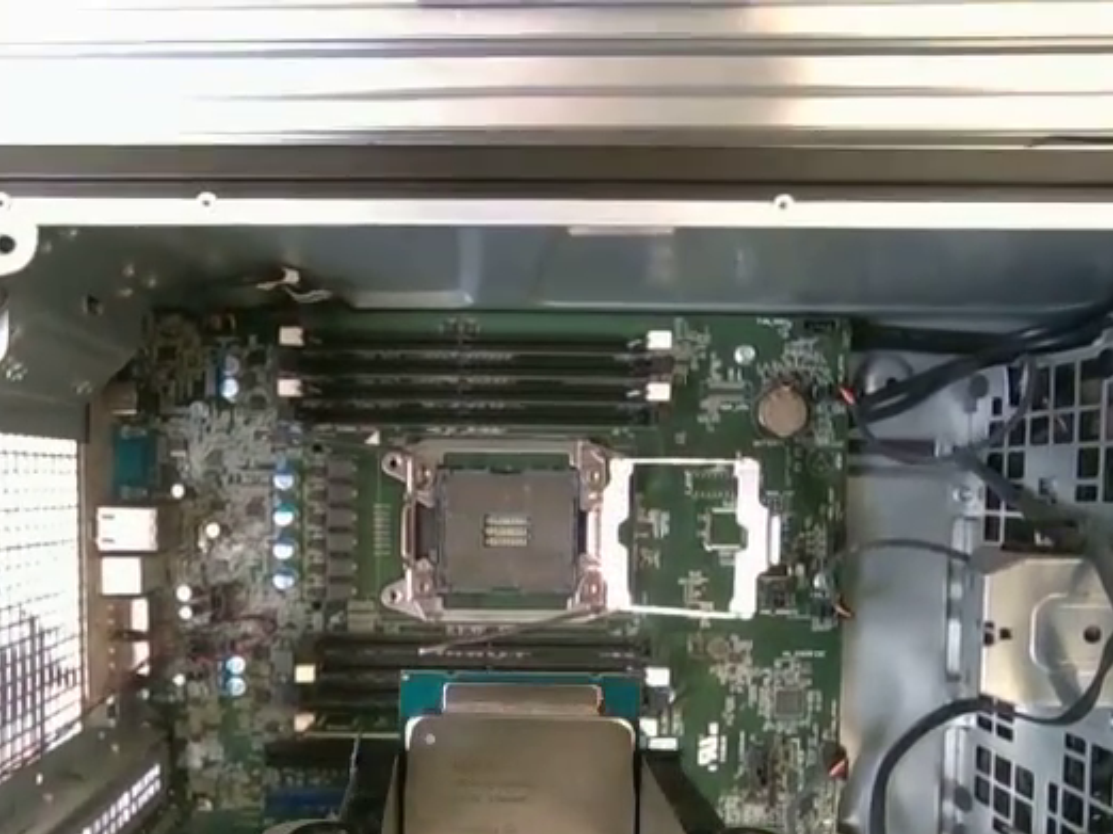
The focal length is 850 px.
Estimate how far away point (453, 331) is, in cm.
35.0
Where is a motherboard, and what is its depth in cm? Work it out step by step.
Location: (416, 495)
Edge pixels: (169, 580), (834, 580)
Apparent span = 834 − 169 = 665 px
Real span ≈ 27.9 cm
Depth = focal length × real span ÷ apparent span = 850 × 27.9 ÷ 665 = 35.7 cm
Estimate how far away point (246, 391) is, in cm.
35.3
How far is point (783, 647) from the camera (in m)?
0.358
